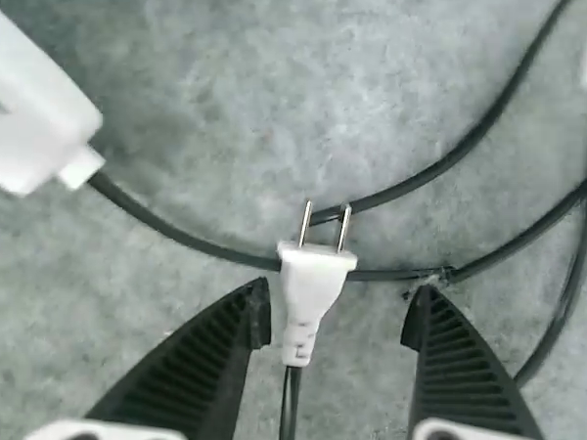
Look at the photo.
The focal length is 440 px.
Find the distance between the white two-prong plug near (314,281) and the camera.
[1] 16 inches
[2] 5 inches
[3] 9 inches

2

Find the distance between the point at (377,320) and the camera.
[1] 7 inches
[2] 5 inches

1

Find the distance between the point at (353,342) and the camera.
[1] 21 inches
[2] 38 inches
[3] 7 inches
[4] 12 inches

3

